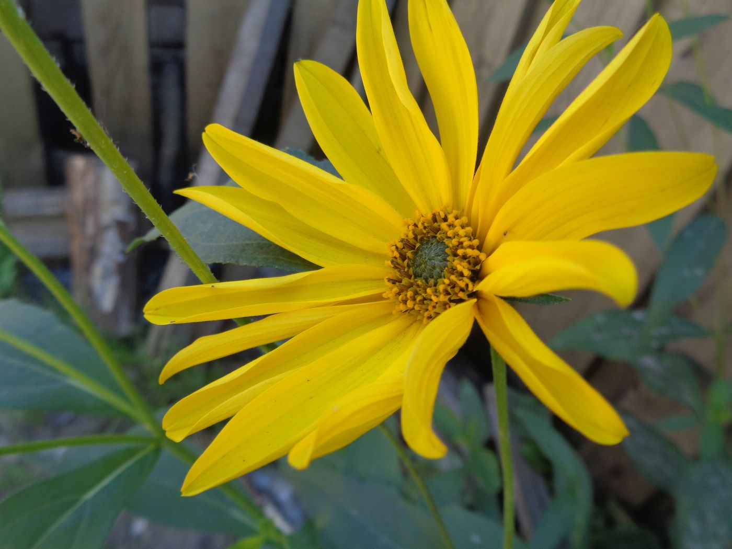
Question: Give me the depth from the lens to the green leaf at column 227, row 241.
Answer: About 5 inches.

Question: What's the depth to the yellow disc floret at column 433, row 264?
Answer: About 5 inches.

